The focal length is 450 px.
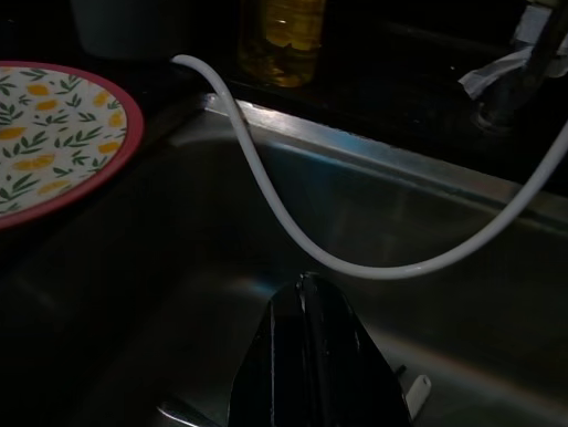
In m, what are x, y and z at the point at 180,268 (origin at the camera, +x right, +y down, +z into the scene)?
(-0.099, 0.052, 0.423)

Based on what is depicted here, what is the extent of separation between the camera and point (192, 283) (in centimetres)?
43.9

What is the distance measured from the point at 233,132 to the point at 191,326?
0.19m

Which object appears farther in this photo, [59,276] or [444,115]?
[444,115]

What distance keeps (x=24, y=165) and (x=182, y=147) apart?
0.13 meters

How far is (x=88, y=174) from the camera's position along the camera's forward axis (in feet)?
0.83

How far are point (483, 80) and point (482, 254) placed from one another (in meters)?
0.13

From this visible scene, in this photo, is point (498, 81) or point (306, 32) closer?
point (498, 81)

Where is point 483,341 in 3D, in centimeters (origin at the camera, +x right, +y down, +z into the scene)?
(18.0, 11.5, 40.7)

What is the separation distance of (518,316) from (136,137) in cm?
33.6

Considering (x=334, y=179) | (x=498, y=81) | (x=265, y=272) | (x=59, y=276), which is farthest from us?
(x=265, y=272)

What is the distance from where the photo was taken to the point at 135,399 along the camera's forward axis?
36.8 cm

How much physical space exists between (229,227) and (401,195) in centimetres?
15.7

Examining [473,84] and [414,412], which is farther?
[414,412]

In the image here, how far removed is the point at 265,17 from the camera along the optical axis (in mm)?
385

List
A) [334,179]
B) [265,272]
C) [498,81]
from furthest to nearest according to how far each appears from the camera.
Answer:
[265,272]
[334,179]
[498,81]

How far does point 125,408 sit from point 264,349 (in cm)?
33.6

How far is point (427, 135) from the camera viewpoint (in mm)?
362

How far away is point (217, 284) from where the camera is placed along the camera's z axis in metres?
0.45

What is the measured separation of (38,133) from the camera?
284mm

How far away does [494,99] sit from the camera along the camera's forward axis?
0.35m

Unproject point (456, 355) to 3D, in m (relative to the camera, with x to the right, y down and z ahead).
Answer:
(0.163, 0.134, 0.425)

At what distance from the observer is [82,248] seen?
0.994 ft
